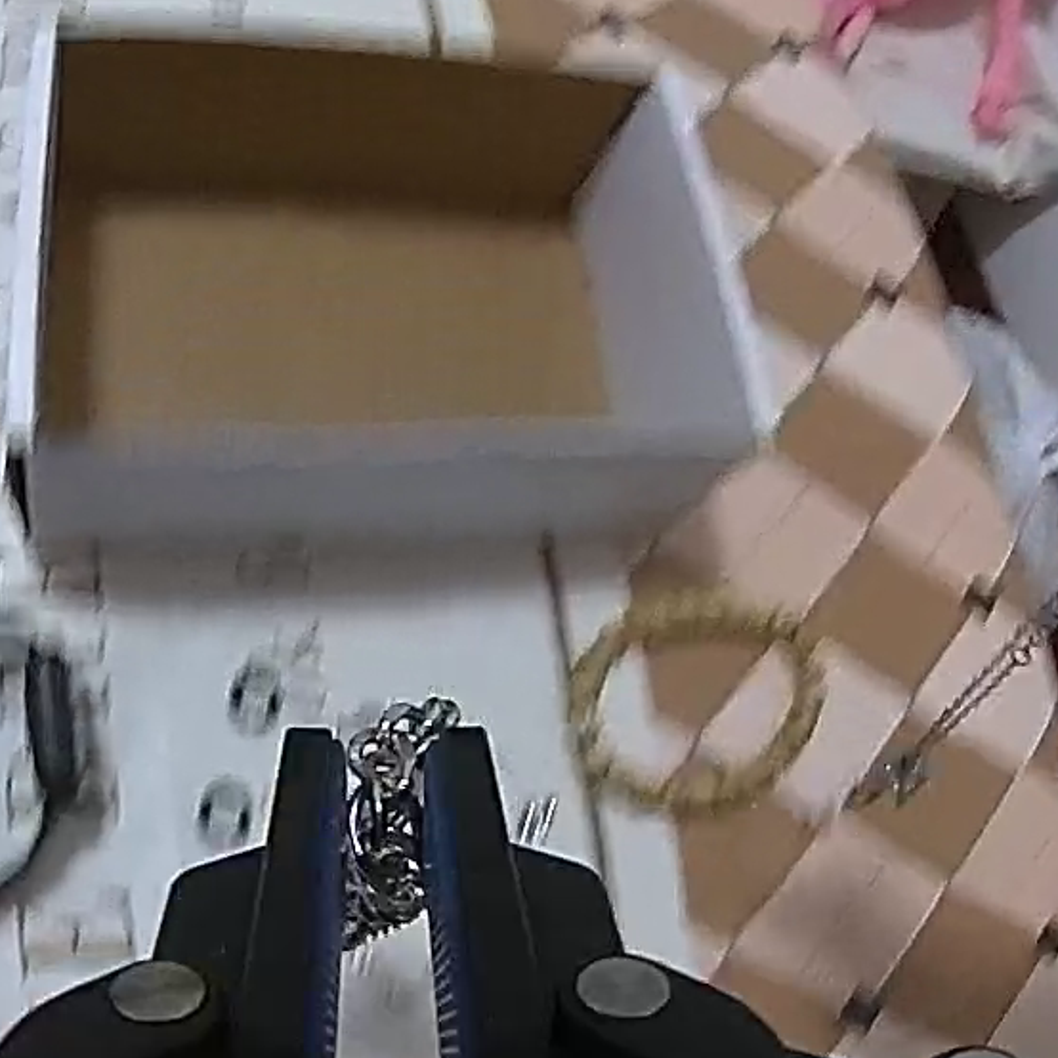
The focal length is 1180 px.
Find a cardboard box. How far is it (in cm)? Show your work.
Location: (317, 291)
Edge pixels: (384, 53), (388, 540)
Span in pixels = √((388 - 384)² + (540 - 53)²) = 487 px
True span ≈ 13.4 cm
Distance = focal length · true span / span in pixels = 1180 · 13.4 / 487 = 32.5 cm
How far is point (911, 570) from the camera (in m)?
0.362
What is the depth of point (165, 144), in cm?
32.9
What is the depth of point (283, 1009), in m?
0.081
